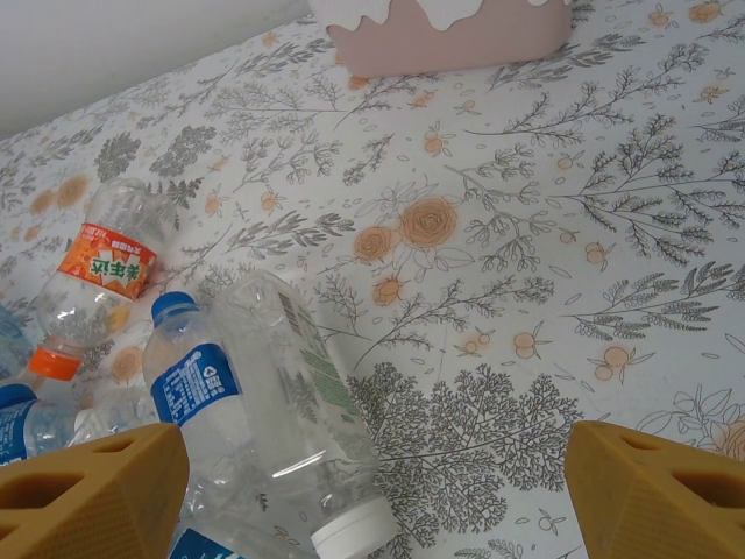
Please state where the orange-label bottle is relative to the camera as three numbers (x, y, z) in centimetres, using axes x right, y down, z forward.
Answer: [-19.5, -1.3, 33.6]
